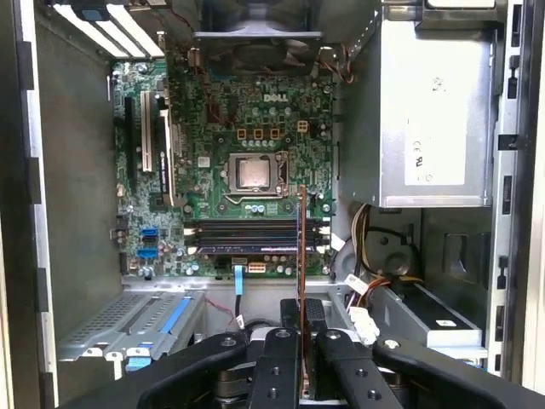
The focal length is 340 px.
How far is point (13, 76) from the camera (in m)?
0.219
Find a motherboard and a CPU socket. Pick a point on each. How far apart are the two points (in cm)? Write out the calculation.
Motherboard: pixel (216, 152), depth ≈ 38.0 cm
CPU socket: pixel (258, 174), depth ≈ 37.7 cm
Gap in the image plane ≈ 5.3 cm
Depth gap = 38.0 - 37.7 = 0.3 cm
Distance = √(gap in the image plane² + depth gap²) = √(5.3² + 0.3²) = 5.3 cm
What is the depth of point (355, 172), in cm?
31.3
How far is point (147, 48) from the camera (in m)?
0.343
